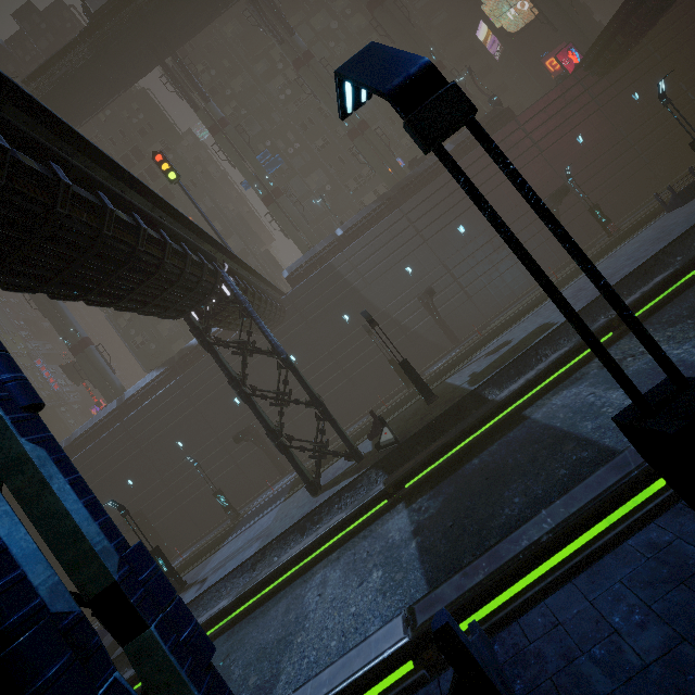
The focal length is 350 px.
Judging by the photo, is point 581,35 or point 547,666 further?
point 581,35

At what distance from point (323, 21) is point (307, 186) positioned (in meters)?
20.9

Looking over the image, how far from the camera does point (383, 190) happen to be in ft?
133

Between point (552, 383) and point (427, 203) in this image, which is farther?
point (427, 203)

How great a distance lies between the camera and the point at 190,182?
41969 mm

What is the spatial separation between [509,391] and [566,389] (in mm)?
1726

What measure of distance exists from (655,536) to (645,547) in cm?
19

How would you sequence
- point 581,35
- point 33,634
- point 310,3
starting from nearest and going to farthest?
point 33,634 → point 581,35 → point 310,3

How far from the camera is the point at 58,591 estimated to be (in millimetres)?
2627

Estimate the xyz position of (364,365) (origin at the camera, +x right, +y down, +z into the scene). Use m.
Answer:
(1.42, 1.51, 29.27)

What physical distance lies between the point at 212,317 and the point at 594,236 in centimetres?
3028

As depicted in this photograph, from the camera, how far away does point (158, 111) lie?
4228cm

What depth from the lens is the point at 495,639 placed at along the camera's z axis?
14.3ft

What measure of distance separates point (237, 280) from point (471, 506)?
48.4 feet

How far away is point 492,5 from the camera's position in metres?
39.3

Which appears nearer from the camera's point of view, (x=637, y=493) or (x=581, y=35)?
(x=637, y=493)

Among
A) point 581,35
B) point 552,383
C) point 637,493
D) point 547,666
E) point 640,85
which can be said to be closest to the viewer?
point 547,666

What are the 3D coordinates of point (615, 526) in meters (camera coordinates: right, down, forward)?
(4.38, 2.92, 5.69)

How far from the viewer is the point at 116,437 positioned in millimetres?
30031

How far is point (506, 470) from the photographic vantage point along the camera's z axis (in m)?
9.59

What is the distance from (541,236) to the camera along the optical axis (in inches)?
1126

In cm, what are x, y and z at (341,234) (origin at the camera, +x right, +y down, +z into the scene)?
(-52, -985, 3016)

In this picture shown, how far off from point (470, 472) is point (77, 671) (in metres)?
10.3
